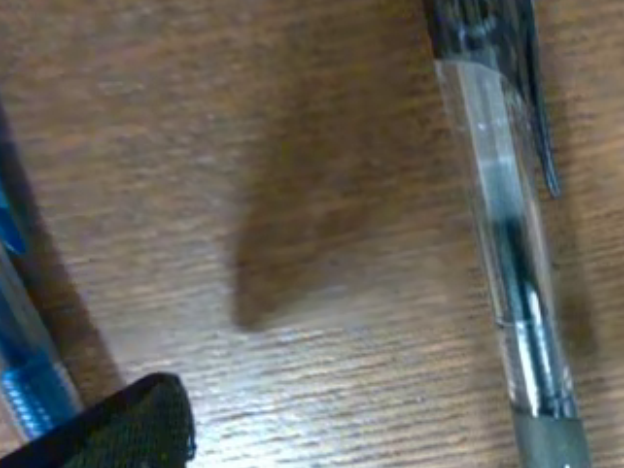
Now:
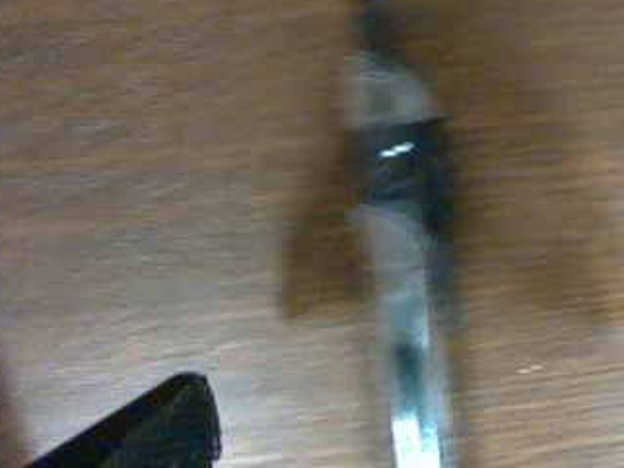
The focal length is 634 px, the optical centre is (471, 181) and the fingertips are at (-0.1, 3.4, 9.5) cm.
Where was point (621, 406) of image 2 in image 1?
out of view
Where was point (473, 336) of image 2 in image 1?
[578, 204]
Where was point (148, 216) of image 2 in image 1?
[211, 107]
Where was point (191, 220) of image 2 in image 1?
[257, 106]
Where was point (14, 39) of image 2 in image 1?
out of view
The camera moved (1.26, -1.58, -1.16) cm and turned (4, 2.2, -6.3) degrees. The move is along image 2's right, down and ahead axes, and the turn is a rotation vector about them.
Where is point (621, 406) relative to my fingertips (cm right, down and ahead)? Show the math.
Match in image 1: out of view, so can't triangulate
Estimated depth ≈ 11.7 cm
Right of the camera = (x − centre x) × depth / focal length = (621 − 471) × 11.7 / 634 = 2.8 cm
Down from the camera = (y − centre y) × depth / focal length = (406 − 181) × 11.7 / 634 = 4.2 cm
From the fingertips = (right, down, depth) − fingertips = (2.8, 4.2, 11.7) − (-0.1, 3.4, 9.5) = (2.9, 0.8, 2.2) cm
Between the fingers? no
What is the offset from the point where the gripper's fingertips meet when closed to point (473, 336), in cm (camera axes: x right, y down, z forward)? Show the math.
Match in image 1: (578, 204)
Lens distortion: small
With the camera's turn undone = (578, 204) rotated by (-4, -2.2, 6.3) degrees = (548, 258)
Disparity in y = 258 − 336 = -78 px
Pixels from centre = 258 − 181 = 77 px
Depth = (focal length × move down − pixels from centre × move ahead) / disparity = (634 × (-1.58) − 77 × (-1.16)) / (-78) = (-1001.72 − (-89.32)) / (-78) = -912.4 / (-78) = 11.7 cm
Right of the camera = (x − centre x) × depth / focal length = (473 − 471) × 11.7 / 634 = 0.0 cm
Down from the camera = (y − centre y) × depth / focal length = (336 − 181) × 11.7 / 634 = 2.9 cm
From the fingertips = (right, down, depth) − fingertips = (0.0, 2.9, 11.7) − (-0.1, 3.4, 9.5) = (0.1, -0.5, 2.2) cm
Between the fingers? no
